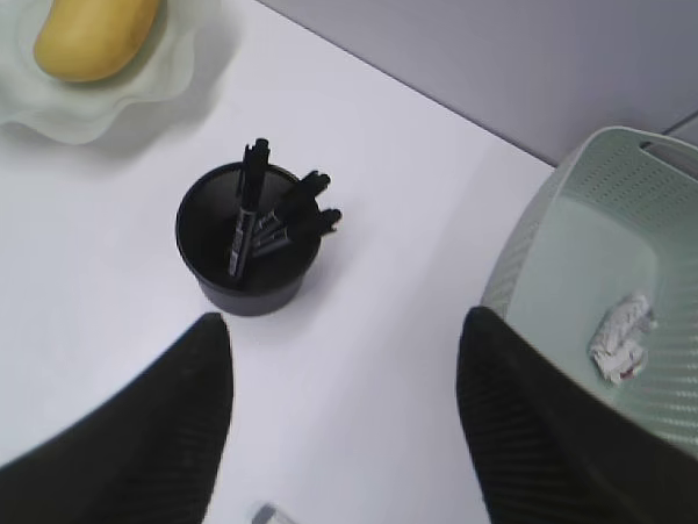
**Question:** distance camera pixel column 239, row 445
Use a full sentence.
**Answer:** Along the camera's viewing axis, pixel column 239, row 445 is 40 cm out.

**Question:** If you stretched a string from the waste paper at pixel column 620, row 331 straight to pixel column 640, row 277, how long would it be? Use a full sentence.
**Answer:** The distance of the waste paper at pixel column 620, row 331 from pixel column 640, row 277 is about 6 cm.

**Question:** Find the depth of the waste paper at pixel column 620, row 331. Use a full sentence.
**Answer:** The z-distance from the camera to the waste paper at pixel column 620, row 331 is 43 cm.

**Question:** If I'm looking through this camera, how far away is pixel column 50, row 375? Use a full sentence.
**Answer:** From the viewpoint of this photo, pixel column 50, row 375 is 39 cm away.

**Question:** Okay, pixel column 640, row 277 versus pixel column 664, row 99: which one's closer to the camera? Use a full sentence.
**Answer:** Between pixel column 664, row 99 and pixel column 640, row 277, the nearer to the camera turns out to be pixel column 664, row 99.

